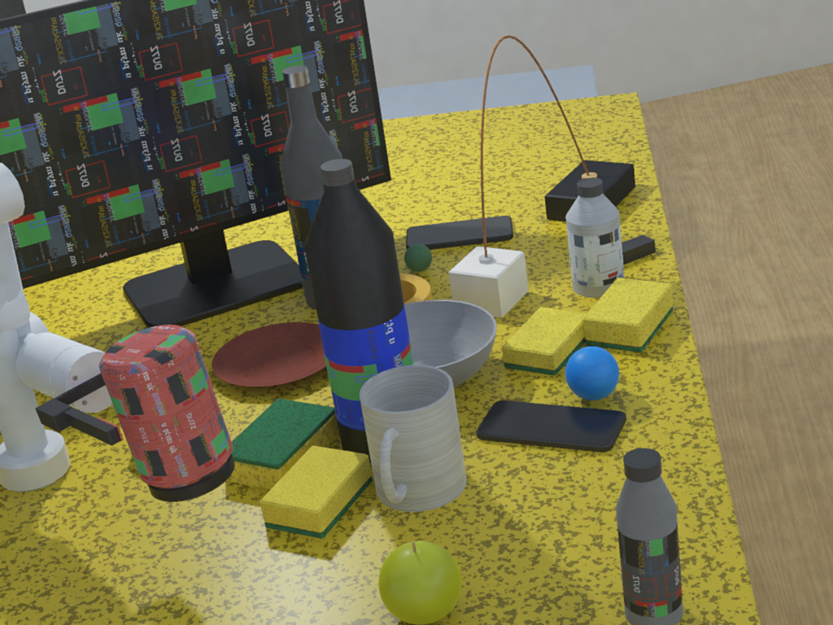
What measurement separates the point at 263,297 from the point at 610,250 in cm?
45.0

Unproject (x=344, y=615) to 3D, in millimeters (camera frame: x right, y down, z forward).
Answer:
(-63, 266, 1292)

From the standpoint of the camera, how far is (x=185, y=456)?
1.28 metres

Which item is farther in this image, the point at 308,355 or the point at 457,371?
the point at 308,355

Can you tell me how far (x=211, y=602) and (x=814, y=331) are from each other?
1.95m

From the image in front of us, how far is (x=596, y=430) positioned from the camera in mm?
1488

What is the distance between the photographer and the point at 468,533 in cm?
137.6

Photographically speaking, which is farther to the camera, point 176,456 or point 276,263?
point 276,263

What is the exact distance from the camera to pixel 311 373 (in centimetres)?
166.0

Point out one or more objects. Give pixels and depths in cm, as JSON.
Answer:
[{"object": "bottle", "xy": [648, 543], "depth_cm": 117.8}]

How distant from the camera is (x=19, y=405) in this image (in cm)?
151.8

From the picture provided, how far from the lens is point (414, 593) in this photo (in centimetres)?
123.0

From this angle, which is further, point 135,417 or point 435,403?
point 435,403

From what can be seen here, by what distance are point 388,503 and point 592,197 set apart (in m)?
0.49

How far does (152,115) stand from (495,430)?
2.047ft

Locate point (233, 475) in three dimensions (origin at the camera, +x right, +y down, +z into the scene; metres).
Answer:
(-0.187, 0.167, 1.502)

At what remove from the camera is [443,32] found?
4.09 metres

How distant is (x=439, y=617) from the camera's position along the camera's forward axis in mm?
1248
